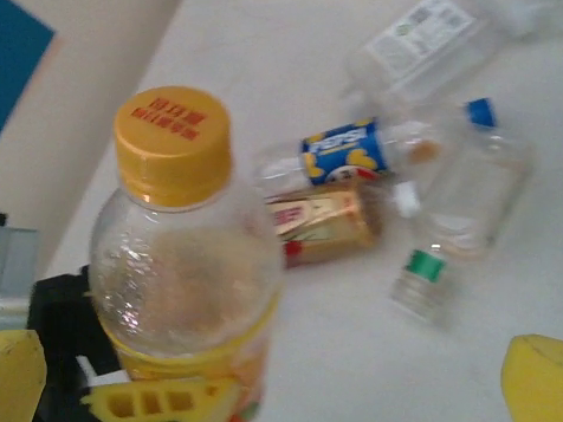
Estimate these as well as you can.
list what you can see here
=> Several plastic bottles on a pale surface, yellow gripper parts, some black and grey hardware on the left, and a blue patch in the top left corner.
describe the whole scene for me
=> A clear bottle with an orange-yellow cap stands upright close to the camera, by a yellow gripper part. Behind it, several other plastic bottles lie in a loose cluster on a pale surface. The image is a bit blurry, with black and grey hardware at the left edge.
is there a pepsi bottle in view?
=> Yes, there is one.
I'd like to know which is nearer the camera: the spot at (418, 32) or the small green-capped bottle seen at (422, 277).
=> the small green-capped bottle seen at (422, 277)
